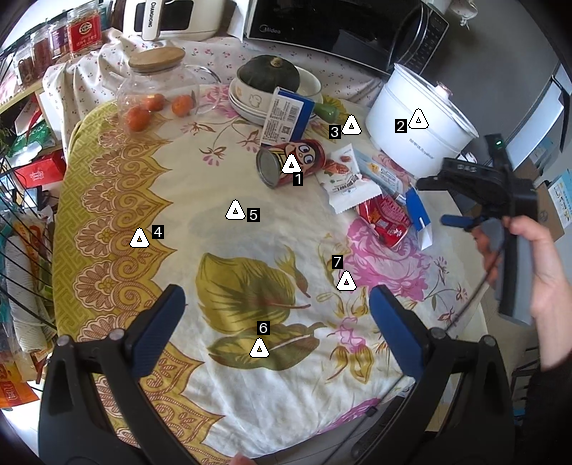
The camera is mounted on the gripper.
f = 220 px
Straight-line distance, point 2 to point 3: one hundred sixty-one millimetres.
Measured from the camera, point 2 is two hundred ninety-nine millimetres away.
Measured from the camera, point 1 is two hundred sixty-one millimetres away.
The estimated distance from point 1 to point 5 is eighty-eight millimetres.
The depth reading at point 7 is two hundred fifty-one millimetres.
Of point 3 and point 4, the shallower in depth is point 4.
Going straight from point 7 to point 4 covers two hundred forty-six millimetres.
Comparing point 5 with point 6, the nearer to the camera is point 6.
